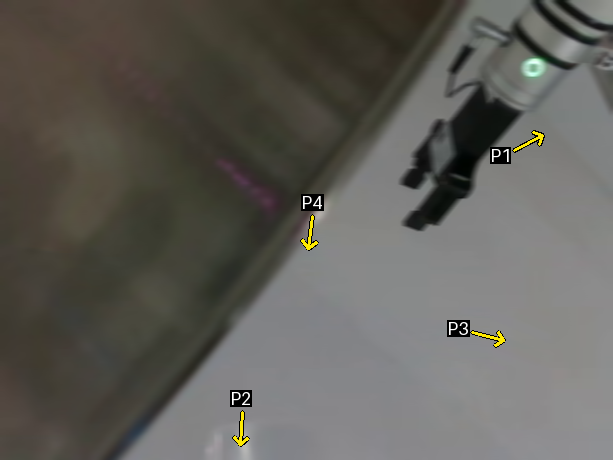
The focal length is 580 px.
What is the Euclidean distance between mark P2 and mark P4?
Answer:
Roughly 171 millimetres
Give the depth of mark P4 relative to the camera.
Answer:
Roughly 518 millimetres
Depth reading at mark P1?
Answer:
Roughly 563 millimetres
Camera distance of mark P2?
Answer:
Roughly 455 millimetres
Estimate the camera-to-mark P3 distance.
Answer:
Roughly 514 millimetres
